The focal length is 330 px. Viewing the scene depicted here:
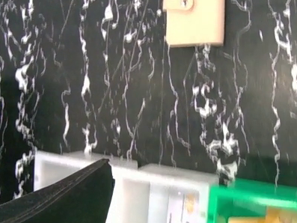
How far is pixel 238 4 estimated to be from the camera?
1.294ft

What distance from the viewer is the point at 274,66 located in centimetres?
37.5

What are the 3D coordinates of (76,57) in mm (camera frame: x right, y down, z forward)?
(-104, -80, 516)

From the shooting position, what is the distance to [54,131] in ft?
1.777

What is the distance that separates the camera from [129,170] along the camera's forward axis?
1.265 ft

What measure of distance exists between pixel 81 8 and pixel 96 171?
1.386ft

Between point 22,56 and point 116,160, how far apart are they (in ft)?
0.769

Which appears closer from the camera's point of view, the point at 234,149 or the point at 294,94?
the point at 294,94

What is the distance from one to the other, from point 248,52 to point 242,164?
0.141 metres

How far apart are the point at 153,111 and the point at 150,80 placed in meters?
0.042

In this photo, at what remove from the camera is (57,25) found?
0.530m

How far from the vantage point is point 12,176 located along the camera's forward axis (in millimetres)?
590

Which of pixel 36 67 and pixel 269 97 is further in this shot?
pixel 36 67

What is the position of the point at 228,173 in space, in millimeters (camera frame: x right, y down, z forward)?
(104, 80, 408)

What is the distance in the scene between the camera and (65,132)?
0.532 metres

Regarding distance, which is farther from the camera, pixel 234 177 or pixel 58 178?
pixel 58 178

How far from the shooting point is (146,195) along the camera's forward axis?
45.6 cm
